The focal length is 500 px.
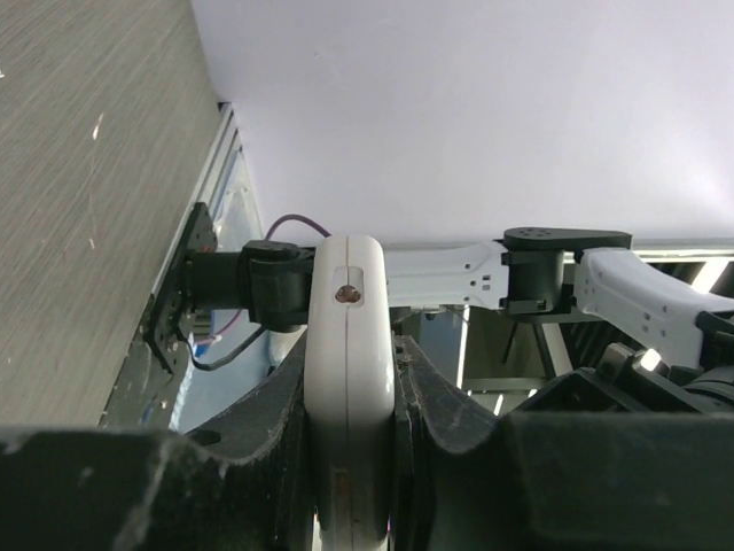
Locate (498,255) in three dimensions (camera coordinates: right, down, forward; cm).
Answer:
(13.3, -2.0, 50.0)

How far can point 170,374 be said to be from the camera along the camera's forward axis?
49.7cm

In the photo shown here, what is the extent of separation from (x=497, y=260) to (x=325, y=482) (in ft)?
1.416

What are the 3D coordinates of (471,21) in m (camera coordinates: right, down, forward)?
(0.136, -0.328, 0.636)

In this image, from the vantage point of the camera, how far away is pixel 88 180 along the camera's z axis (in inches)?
14.31

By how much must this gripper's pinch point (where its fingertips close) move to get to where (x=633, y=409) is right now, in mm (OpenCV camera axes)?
(114, 37, 55)

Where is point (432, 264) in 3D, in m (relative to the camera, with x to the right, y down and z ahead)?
(0.067, -0.011, 0.503)

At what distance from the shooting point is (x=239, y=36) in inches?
25.47

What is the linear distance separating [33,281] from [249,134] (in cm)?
50.2

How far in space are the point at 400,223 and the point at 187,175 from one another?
415 millimetres

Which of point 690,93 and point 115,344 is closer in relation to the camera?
point 115,344

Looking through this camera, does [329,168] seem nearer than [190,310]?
No

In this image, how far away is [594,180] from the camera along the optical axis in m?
0.813

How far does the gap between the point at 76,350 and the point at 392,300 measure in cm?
28.3

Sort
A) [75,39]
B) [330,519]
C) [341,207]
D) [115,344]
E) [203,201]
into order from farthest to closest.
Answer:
[341,207] > [203,201] > [115,344] > [75,39] > [330,519]

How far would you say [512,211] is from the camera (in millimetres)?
860

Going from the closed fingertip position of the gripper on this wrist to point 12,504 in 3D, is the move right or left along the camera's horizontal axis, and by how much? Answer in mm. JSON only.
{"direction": "left", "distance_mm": 20}

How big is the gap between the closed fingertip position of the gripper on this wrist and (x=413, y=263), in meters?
0.360

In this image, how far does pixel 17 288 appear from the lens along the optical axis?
0.290 m

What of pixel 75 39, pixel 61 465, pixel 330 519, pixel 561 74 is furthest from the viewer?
pixel 561 74

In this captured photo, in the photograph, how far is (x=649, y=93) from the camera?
70.5 cm

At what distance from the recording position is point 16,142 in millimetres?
290

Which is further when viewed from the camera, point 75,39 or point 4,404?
point 75,39

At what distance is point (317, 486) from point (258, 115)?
0.710 meters

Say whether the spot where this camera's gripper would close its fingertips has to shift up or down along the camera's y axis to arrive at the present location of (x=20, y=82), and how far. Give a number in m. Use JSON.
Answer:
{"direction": "up", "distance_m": 0.134}

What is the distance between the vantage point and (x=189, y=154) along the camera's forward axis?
567 mm
